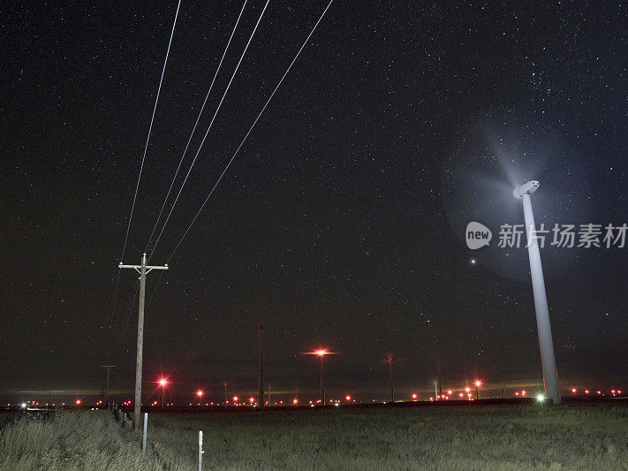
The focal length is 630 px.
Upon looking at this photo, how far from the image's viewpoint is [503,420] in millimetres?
30852

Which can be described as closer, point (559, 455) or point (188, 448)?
point (559, 455)

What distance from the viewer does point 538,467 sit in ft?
55.4

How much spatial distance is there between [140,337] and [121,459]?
15.2 metres

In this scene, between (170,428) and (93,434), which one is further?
(170,428)

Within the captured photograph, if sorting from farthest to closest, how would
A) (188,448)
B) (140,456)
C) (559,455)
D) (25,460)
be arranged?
(188,448), (559,455), (140,456), (25,460)

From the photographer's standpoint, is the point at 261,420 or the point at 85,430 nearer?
the point at 85,430

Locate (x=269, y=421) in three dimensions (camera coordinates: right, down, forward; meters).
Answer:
(-2.97, 12.45, 41.91)

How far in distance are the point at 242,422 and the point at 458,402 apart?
26.2 metres

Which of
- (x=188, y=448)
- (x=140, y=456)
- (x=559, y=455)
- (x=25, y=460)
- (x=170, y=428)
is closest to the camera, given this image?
(x=25, y=460)

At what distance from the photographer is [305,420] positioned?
135 feet

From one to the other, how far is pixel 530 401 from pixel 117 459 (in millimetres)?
39864

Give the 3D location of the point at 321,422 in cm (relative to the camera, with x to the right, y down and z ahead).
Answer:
(42, 1117, 3728)

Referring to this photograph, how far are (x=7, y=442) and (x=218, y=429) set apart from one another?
21187 millimetres

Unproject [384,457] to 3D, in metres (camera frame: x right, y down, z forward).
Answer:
(2.27, 7.13, 20.13)

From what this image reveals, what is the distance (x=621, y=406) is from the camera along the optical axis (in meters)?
36.3

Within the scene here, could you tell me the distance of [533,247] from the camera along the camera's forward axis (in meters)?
40.7

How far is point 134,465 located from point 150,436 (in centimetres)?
1317

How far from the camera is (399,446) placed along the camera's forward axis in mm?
23138

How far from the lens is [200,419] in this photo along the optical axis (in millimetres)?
46171

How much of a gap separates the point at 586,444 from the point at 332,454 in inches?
343

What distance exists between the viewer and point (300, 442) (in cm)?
2595

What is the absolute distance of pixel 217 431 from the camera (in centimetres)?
3239
